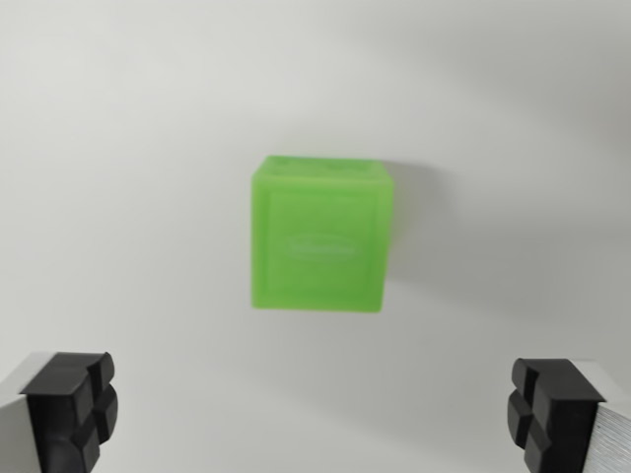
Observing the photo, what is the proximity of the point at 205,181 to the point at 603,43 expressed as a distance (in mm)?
187

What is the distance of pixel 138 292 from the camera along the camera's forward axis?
0.25 meters

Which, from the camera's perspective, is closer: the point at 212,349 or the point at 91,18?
the point at 91,18

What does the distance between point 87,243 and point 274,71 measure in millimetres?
123

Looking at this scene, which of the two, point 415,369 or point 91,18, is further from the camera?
point 415,369

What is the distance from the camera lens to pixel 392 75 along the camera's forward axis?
0.22 metres

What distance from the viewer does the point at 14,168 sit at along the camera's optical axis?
23.4 centimetres

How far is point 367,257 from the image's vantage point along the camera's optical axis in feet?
0.64

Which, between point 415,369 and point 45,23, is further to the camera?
point 415,369

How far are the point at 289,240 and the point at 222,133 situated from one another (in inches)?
2.75

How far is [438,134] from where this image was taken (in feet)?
0.75

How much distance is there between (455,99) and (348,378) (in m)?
0.15

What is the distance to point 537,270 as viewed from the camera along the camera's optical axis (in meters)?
0.25

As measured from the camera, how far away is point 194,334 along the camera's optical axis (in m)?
0.26

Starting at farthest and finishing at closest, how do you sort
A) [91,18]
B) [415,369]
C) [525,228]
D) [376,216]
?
[415,369] → [525,228] → [91,18] → [376,216]

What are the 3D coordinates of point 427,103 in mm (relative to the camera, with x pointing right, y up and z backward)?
(47, 61, -226)

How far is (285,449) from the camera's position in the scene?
10.93 inches

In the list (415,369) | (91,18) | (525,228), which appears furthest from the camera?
(415,369)

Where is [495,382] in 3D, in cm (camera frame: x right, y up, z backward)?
(9.1, -7.6, -26.5)

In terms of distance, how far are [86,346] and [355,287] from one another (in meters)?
0.15

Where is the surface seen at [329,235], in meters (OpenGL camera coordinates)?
(0.002, 0.001, -0.192)

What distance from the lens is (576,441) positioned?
0.298ft

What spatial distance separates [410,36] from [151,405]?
22.6 cm
